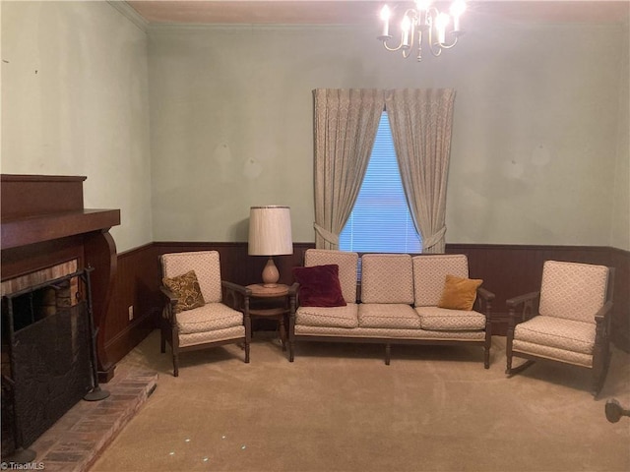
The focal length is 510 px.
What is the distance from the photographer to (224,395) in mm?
3672

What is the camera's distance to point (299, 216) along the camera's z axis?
5.22 m

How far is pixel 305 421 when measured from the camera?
3293 millimetres

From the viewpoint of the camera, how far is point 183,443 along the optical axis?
3010 millimetres

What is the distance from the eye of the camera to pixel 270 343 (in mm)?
4848

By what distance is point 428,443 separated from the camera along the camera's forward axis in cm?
302

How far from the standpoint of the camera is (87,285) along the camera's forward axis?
3229 millimetres

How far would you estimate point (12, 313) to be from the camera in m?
2.55

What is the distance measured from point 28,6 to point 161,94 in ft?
6.72

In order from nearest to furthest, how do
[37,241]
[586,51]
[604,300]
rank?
[37,241], [604,300], [586,51]

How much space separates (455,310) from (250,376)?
183 cm

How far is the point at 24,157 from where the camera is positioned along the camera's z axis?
305 cm

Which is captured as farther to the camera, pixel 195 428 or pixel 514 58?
pixel 514 58

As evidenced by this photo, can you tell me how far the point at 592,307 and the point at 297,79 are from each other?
11.0 ft

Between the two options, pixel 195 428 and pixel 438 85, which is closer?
pixel 195 428

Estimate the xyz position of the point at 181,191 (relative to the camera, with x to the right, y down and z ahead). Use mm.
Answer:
(-1369, -460, 5223)

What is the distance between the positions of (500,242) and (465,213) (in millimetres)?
461

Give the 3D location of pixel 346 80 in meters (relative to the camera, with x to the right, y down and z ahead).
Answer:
(0.31, -1.55, 5.04)

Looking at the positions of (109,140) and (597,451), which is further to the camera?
(109,140)

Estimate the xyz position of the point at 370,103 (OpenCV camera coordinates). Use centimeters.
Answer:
(55, -130, 500)

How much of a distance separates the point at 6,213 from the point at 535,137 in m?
4.53

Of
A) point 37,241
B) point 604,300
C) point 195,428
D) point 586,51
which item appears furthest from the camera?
point 586,51

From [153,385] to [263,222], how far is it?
168 cm
